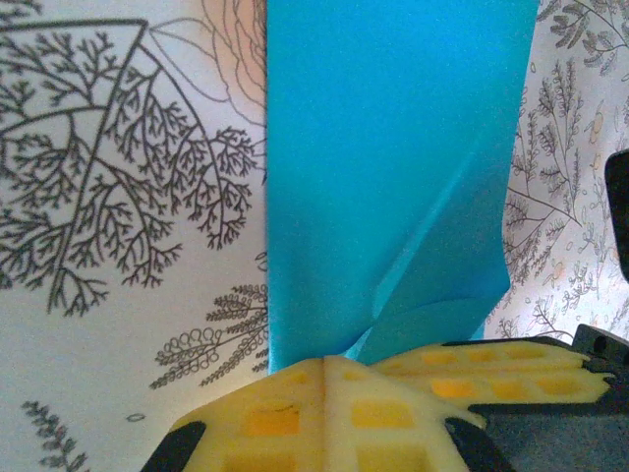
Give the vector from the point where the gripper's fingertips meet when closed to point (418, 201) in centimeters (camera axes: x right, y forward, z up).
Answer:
(2.6, 1.3, 4.4)

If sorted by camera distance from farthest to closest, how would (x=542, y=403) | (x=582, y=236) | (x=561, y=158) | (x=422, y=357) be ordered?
(x=582, y=236) > (x=561, y=158) > (x=422, y=357) > (x=542, y=403)

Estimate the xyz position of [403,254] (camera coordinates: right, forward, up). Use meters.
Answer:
(0.024, 0.109, -0.005)

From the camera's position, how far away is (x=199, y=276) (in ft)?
0.24

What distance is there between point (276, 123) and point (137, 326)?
1.84 inches

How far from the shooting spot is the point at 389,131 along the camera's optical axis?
9.4 cm

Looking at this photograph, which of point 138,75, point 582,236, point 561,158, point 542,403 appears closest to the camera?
point 138,75

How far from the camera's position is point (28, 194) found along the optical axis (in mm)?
56

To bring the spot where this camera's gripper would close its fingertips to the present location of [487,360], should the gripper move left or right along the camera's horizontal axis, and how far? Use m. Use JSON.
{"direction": "right", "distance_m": 0.047}

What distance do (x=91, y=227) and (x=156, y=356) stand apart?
0.091 ft

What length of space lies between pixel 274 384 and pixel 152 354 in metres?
0.02

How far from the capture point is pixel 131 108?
0.06 metres

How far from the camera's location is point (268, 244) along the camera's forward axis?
0.270ft

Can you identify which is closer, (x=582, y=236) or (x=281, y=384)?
(x=281, y=384)

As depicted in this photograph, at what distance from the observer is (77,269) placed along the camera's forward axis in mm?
62

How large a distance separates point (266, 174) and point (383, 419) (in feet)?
0.17

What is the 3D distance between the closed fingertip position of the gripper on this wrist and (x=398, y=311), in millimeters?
32

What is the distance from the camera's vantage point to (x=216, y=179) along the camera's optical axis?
0.07 metres

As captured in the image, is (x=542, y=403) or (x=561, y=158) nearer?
(x=542, y=403)

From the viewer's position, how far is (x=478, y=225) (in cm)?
12.9

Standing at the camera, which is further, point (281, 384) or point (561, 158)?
point (561, 158)

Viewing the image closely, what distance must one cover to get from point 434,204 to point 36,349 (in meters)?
0.10

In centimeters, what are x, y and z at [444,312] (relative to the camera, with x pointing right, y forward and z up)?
(4.2, 12.8, -2.5)

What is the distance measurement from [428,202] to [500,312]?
77mm

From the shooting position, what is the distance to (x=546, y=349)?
0.365 ft

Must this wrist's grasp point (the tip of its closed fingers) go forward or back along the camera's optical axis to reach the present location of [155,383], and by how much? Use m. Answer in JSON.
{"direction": "back", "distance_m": 0.019}

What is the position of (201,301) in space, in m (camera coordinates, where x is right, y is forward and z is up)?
(-0.023, 0.076, -0.013)
